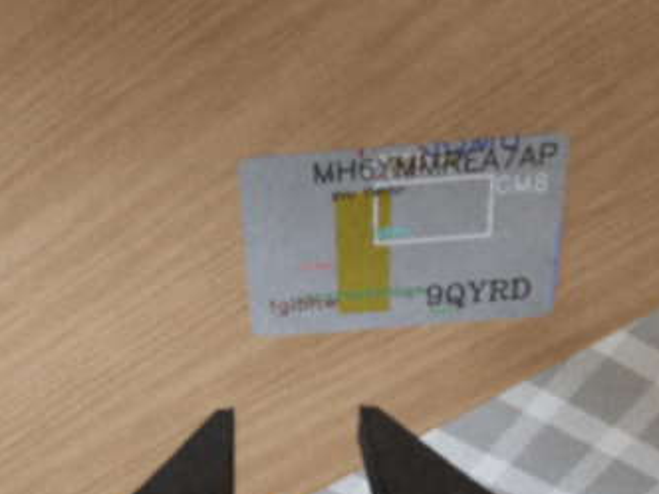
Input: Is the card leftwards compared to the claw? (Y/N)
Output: N
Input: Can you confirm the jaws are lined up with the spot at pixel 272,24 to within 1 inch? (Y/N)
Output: N
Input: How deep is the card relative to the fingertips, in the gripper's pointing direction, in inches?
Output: 2.4 inches
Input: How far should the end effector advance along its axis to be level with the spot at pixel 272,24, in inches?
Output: 2.5 inches
